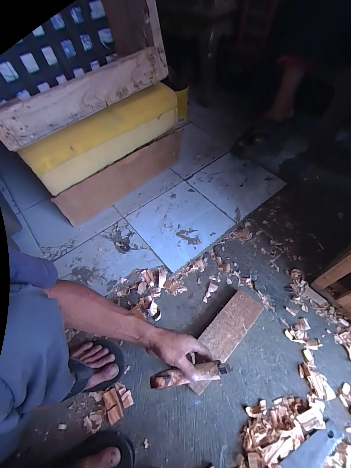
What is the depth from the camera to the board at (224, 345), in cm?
58.0
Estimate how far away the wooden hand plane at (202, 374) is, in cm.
42.7
